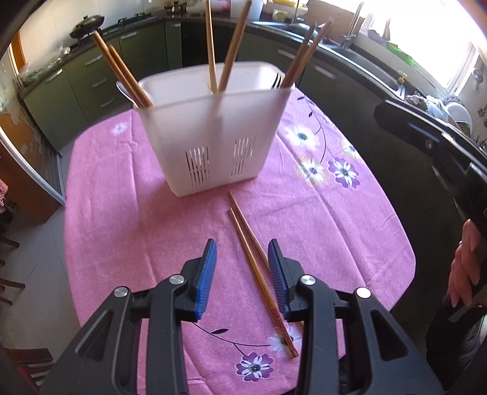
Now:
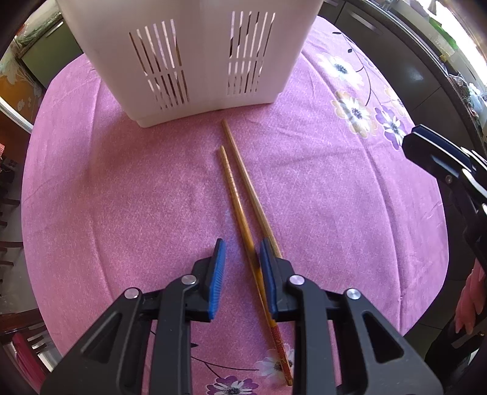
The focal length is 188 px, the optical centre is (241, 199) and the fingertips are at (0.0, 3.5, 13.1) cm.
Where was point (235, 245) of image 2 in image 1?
[244, 262]
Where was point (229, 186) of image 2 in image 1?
[237, 230]
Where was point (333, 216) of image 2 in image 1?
[300, 240]
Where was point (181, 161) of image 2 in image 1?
[207, 218]
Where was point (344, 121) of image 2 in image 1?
[303, 179]
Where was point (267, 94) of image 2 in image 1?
[253, 173]
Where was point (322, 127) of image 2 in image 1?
[288, 187]
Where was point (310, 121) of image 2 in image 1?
[281, 184]
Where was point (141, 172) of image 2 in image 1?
[183, 225]
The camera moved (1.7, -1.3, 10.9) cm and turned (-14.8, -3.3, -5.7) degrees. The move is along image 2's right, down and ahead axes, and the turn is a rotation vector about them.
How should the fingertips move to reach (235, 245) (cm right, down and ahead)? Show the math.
In image 1: (244, 262)
Lens distortion: too large to triangulate
Estimated depth: about 13.1 cm
Right of the camera = (x - centre x) * depth / focal length = (235 - 241) * 13.1 / 188 = -0.4 cm
Down from the camera = (y - centre y) * depth / focal length = (245 - 199) * 13.1 / 188 = 3.2 cm
Offset = (right, down, depth) - fingertips = (-0.4, 3.2, 13.1) - (0.0, 3.5, 13.1) = (-0.4, -0.3, 0.0) cm
If I closed now, would that point be between the fingertips? yes
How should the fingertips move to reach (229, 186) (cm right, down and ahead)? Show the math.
In image 1: (237, 230)
Lens distortion: small
Without the rotation = (237, 230) rotated by (14.8, 3.3, 5.7) degrees = (247, 181)
Parallax in x = 247 - 229 = 18 px
Pixels from centre = 247 - 241 = 6 px
Depth = (focal length * move right - pixels from centre * move ahead) / parallax = (188 * 1.7 - 6 * 10.9) / 18 = (319.6 - 65.4) / 18 = 254.2 / 18 = 14.1 cm
Right of the camera = (x - centre x) * depth / focal length = (229 - 241) * 14.1 / 188 = -0.9 cm
Down from the camera = (y - centre y) * depth / focal length = (186 - 199) * 14.1 / 188 = -1.0 cm
Offset = (right, down, depth) - fingertips = (-0.9, -1.0, 14.1) - (0.0, 3.5, 13.1) = (-0.9, -4.5, 1.0) cm
If I closed now, would that point be between the fingertips? no
